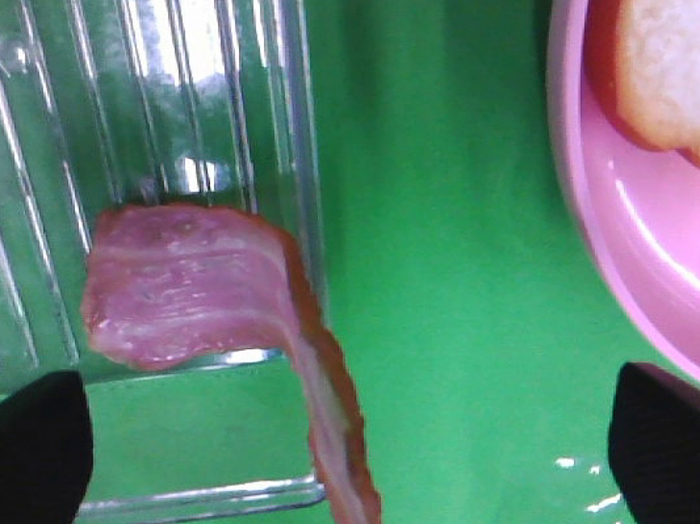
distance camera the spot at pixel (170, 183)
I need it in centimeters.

16.9 centimeters

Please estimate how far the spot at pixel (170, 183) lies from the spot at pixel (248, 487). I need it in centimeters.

10.7 centimeters

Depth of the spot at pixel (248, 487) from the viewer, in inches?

8.5 inches

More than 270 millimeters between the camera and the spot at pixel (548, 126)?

no

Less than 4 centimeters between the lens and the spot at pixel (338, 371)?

no

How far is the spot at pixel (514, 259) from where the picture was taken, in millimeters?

190 millimeters

